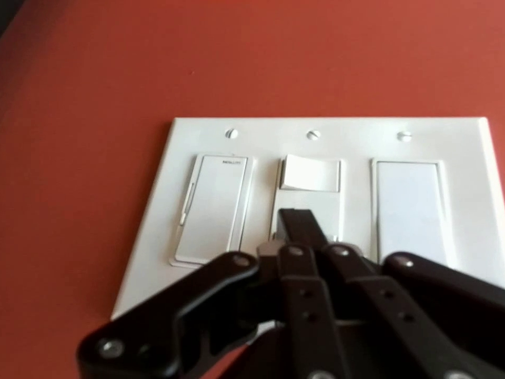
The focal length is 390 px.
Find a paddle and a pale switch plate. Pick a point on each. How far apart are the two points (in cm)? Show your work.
Paddle: at (211, 208), depth: about 18.7 cm
Pale switch plate: at (355, 138), depth: about 19.0 cm
Offset in the image plane: about 7.9 cm
Depth offset = 19.0 - 18.7 = 0.3 cm
Distance = sqrt(offset in the image plane^2 + depth offset^2) = sqrt(7.9^2 + 0.3^2) = 7.9 cm
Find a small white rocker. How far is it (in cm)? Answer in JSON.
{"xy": [312, 175], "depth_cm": 18.1}
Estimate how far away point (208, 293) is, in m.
0.10
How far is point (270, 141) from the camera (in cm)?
19.9
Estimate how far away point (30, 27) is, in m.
0.30
